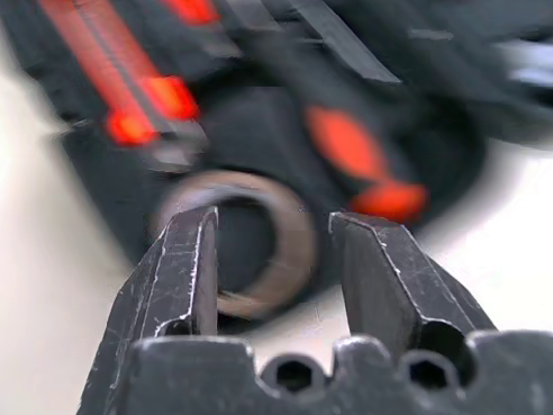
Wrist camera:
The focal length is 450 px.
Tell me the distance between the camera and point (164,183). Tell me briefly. Maybe 16.3cm.
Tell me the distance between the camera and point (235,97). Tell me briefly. Maybe 17.4cm.
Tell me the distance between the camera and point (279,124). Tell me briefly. Maybe 16.8cm.
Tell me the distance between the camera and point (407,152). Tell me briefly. Maybe 17.2cm.
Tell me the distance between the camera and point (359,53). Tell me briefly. Maybe 18.4cm.
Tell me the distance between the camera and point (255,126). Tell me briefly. Maybe 16.6cm.
